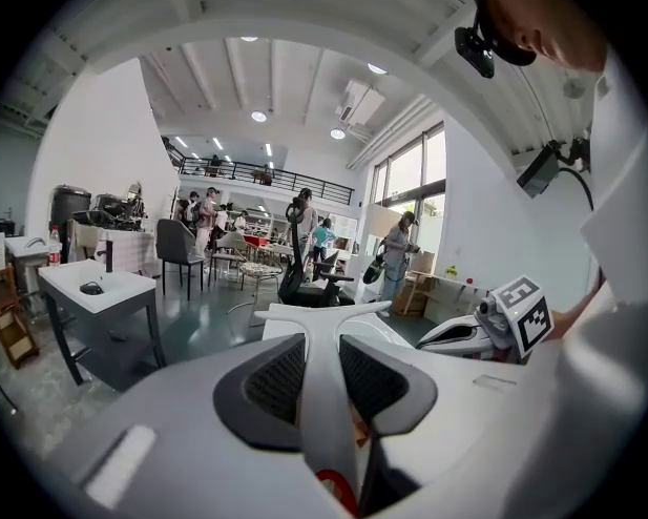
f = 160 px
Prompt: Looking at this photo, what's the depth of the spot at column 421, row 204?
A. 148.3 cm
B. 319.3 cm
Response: B.

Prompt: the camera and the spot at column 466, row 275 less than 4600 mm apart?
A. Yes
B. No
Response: A.

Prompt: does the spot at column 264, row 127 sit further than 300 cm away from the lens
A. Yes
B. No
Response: A.

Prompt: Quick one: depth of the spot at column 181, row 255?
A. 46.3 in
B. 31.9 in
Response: A.

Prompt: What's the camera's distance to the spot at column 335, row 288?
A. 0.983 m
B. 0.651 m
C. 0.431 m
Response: A.

